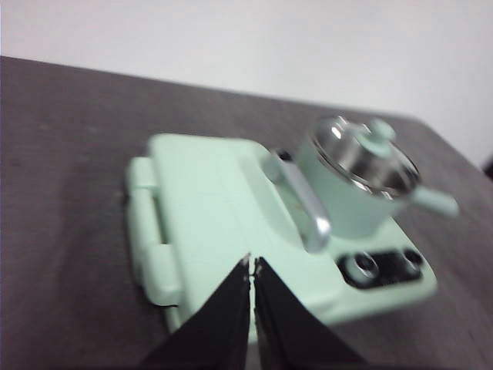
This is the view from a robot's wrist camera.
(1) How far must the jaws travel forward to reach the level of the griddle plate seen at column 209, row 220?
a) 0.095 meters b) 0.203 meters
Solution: b) 0.203 meters
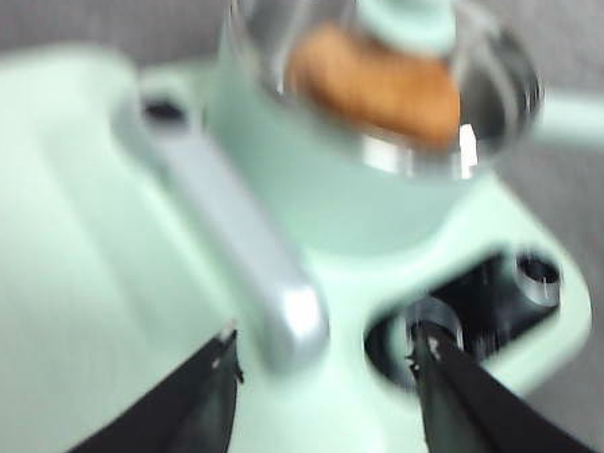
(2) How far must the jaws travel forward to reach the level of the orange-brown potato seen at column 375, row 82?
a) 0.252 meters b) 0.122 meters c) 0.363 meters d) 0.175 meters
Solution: d) 0.175 meters
